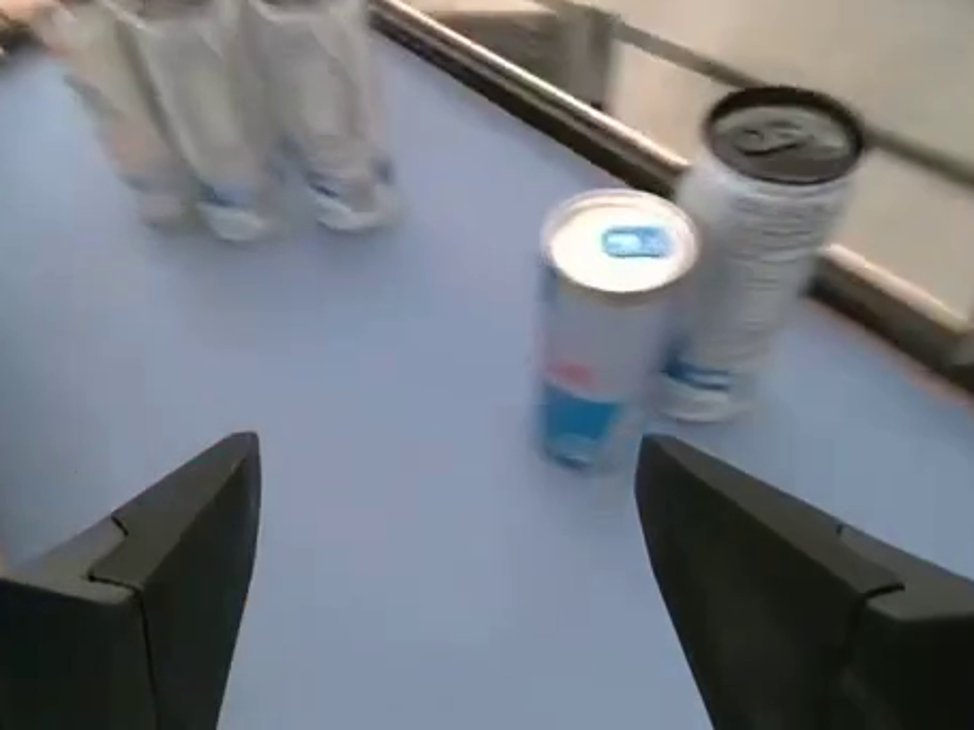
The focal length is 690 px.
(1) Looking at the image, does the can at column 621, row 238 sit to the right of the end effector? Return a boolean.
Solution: true
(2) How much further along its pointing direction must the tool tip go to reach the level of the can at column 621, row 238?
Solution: about 0.151 metres
